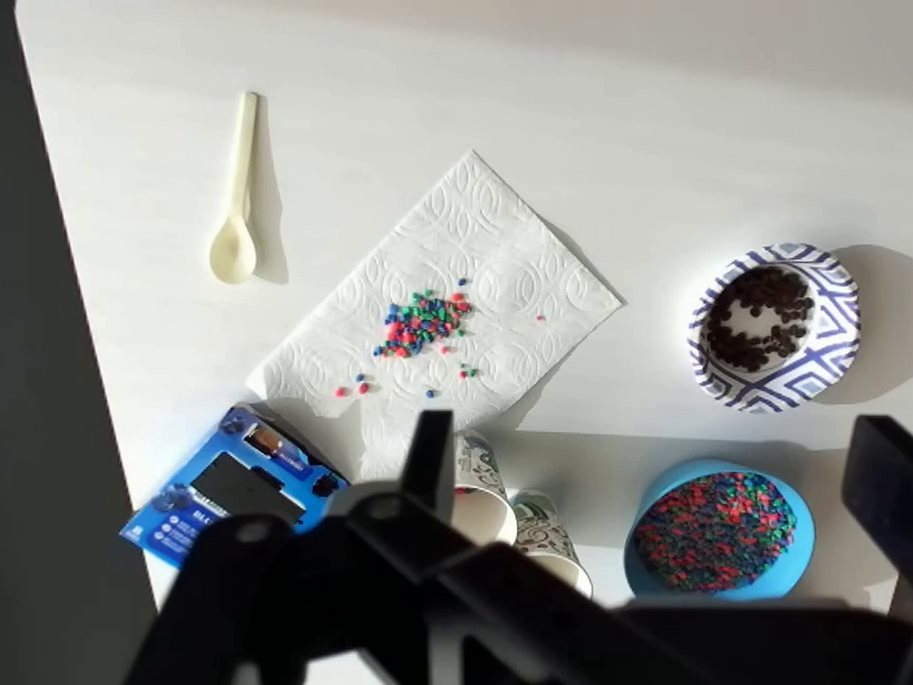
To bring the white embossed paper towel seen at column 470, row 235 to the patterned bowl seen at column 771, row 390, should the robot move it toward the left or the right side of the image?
right
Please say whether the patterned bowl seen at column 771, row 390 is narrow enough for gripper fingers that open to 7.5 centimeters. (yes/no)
no
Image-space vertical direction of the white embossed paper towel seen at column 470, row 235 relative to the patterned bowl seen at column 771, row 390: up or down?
up
